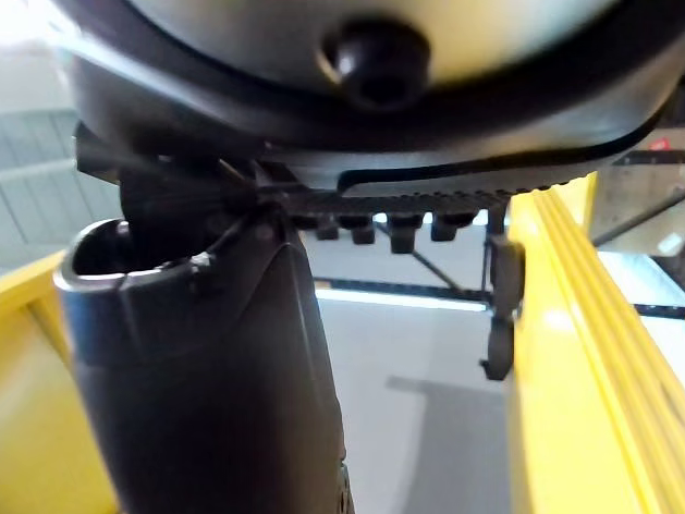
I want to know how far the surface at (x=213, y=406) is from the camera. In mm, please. That's 55 mm.
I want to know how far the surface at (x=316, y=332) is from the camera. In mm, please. That's 83 mm.
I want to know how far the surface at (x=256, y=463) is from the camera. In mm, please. That's 63 mm.
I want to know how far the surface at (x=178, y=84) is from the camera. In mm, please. That's 52 mm.
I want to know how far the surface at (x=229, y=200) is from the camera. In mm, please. That's 68 mm.
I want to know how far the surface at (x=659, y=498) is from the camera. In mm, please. That's 124 mm.
